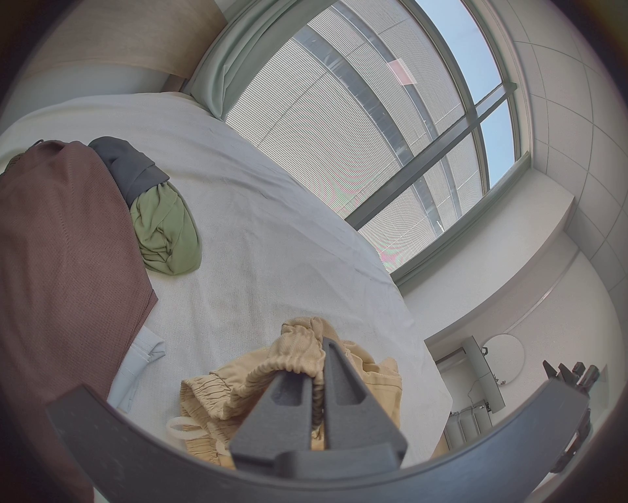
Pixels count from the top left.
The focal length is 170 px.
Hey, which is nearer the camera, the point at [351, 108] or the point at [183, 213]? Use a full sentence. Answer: Of the point at [351, 108] and the point at [183, 213], nearest the camera position is the point at [183, 213].
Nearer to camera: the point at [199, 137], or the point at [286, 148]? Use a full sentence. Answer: Comparing the point at [199, 137] with the point at [286, 148], the nearer to the camera is the point at [199, 137].
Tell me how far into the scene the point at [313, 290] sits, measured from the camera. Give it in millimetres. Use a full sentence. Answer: The point at [313, 290] sits 396 mm from the camera.
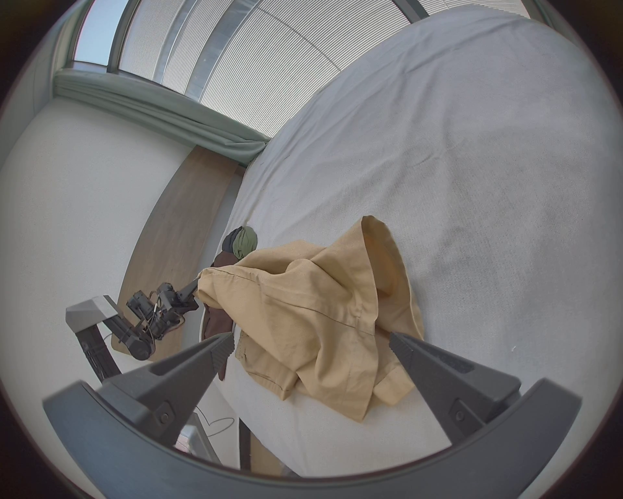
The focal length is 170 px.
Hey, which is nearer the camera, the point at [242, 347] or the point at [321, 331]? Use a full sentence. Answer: Of the point at [242, 347] and the point at [321, 331], nearest the camera position is the point at [321, 331].
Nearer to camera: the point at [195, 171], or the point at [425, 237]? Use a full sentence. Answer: Comparing the point at [195, 171] with the point at [425, 237], the nearer to the camera is the point at [425, 237].
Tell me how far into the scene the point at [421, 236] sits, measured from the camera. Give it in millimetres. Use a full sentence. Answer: The point at [421, 236] sits 154 mm from the camera.
